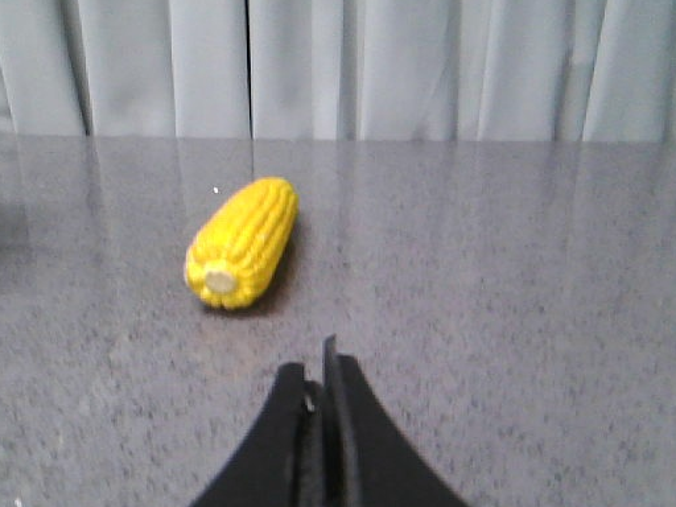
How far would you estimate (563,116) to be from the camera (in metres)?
0.77

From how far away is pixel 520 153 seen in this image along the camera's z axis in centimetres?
72.0

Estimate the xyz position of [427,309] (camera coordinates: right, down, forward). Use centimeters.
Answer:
(5.2, 3.3, 38.6)

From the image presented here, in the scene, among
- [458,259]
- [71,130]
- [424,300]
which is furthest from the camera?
[71,130]

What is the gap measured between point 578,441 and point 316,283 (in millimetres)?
185

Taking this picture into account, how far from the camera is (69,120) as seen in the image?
0.76 m

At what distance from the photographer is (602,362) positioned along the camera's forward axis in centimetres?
33.8

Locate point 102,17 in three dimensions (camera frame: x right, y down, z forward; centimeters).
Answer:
(-26.2, -26.2, 70.8)

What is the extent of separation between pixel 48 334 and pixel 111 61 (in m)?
0.47

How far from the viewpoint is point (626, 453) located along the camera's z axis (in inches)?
10.89

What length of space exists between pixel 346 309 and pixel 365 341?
1.44 inches

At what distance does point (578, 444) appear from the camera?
0.28m

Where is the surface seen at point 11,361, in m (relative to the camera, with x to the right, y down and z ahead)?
(-0.165, 0.054, 0.325)

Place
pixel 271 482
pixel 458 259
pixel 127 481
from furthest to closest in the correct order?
pixel 458 259
pixel 127 481
pixel 271 482

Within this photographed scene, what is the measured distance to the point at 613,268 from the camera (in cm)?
44.4

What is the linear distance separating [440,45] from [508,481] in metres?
0.57

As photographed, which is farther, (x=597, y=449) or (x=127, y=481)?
(x=597, y=449)

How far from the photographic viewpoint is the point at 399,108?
2.489ft

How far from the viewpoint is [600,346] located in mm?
353

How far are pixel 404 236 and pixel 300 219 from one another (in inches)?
3.41

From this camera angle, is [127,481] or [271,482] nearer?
[271,482]

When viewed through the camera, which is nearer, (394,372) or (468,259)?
(394,372)

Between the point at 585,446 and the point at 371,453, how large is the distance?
22.6 centimetres
